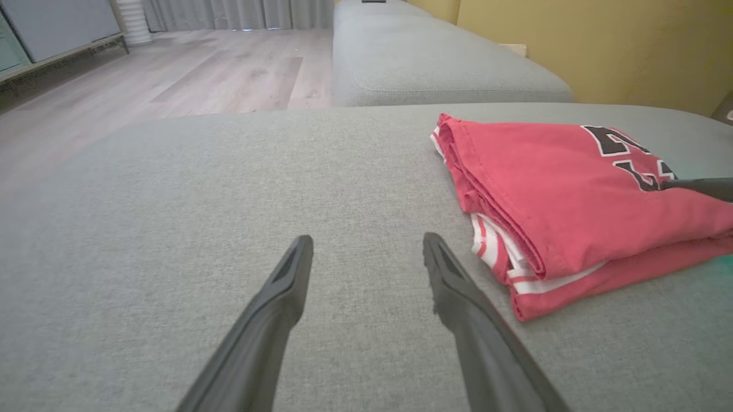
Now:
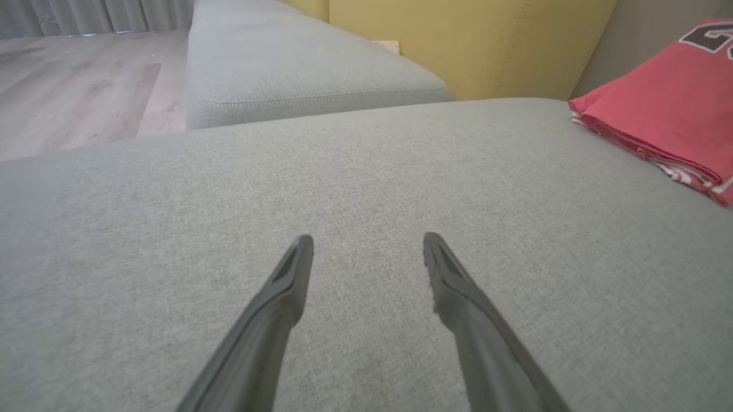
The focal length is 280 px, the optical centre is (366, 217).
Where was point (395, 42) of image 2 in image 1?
[523, 46]
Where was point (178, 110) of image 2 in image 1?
[315, 97]
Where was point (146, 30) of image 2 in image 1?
[291, 27]
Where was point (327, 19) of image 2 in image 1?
[455, 22]
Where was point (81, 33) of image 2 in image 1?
[242, 28]
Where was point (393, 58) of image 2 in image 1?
[519, 60]
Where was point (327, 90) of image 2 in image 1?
[456, 86]
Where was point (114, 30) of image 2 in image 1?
[266, 26]
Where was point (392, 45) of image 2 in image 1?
[519, 48]
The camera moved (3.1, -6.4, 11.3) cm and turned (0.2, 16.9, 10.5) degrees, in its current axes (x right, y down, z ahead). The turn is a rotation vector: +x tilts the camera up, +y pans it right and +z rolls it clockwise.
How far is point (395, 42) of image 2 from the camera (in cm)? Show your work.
Same point in image 1: (523, 46)
Lens distortion: small
Without the rotation = (523, 46) rotated by (-0.2, -16.9, -10.5) degrees = (399, 47)
Shift in y = 47 - 42 = 5 px, too small to triangulate
Depth by eye ≈ 86.4 cm
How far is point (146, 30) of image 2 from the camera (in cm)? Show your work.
Same point in image 1: (291, 27)
Lens distortion: too large to triangulate
Depth by eye ≈ 261.3 cm
